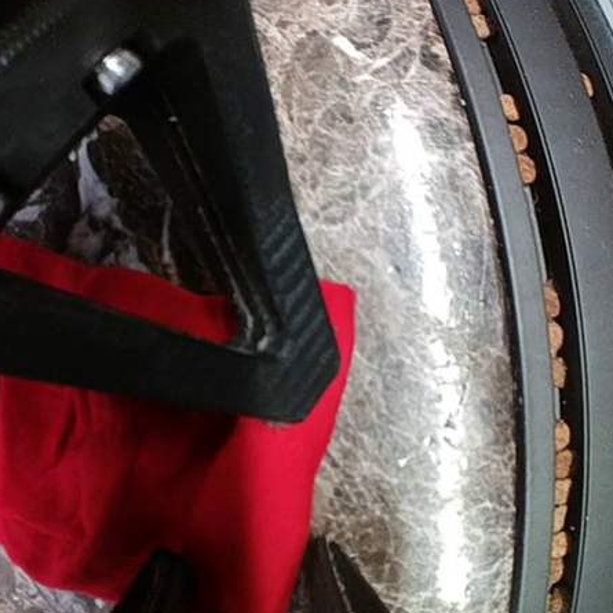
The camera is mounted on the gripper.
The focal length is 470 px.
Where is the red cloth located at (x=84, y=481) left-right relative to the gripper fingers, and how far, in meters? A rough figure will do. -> 0.04 left
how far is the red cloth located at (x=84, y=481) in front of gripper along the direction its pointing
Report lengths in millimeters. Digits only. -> 14
